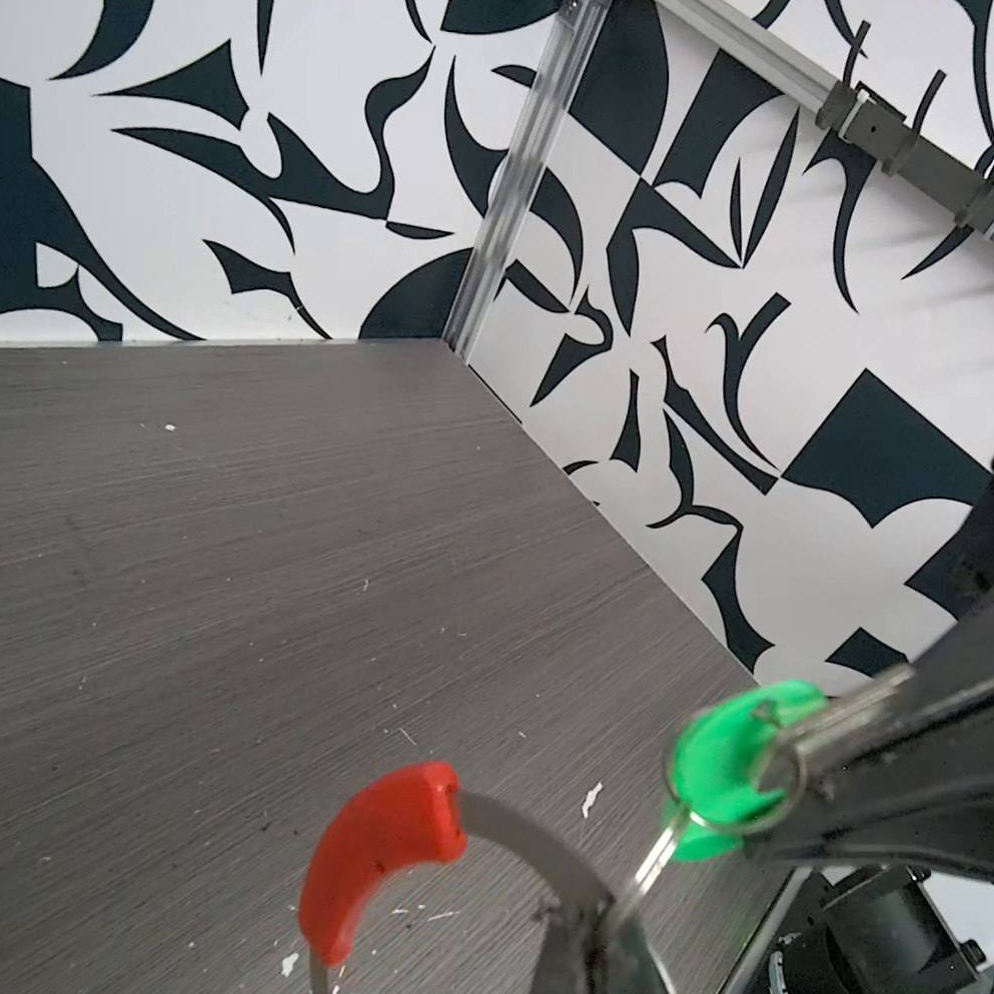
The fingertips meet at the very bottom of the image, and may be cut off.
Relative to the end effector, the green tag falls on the right.
